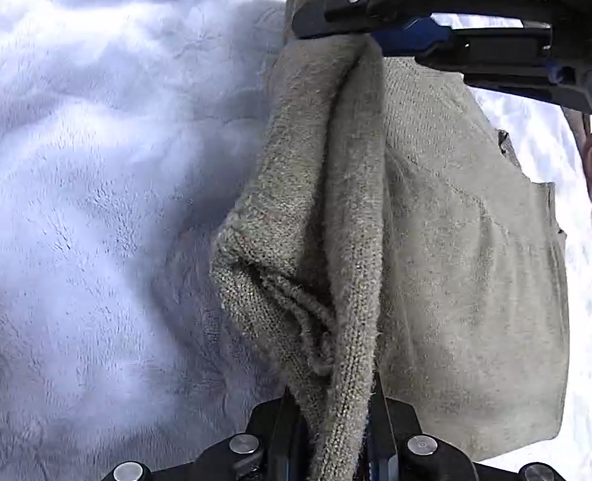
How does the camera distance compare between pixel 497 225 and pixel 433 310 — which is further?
pixel 497 225

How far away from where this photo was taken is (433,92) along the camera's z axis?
0.22 meters

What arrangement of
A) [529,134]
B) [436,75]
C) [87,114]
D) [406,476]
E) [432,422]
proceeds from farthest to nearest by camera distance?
[529,134], [436,75], [432,422], [87,114], [406,476]

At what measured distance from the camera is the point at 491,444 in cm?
19.5

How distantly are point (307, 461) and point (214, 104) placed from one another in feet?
0.39

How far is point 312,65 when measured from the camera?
114mm

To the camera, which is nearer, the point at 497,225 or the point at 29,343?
the point at 29,343

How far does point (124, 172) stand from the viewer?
0.351ft

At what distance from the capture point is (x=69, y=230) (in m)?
0.09

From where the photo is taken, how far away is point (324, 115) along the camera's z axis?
11.1 cm

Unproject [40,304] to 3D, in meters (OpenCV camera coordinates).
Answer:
(-0.070, 0.015, 0.086)

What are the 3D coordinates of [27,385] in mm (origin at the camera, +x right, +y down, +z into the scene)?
(-74, 37, 79)

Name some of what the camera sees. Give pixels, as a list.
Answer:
- pale plush blanket (23, 160)

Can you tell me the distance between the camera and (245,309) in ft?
0.32

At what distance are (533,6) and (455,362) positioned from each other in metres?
0.17

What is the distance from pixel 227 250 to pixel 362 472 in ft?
0.21

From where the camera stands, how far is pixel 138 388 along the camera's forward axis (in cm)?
9.8

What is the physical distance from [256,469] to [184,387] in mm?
44
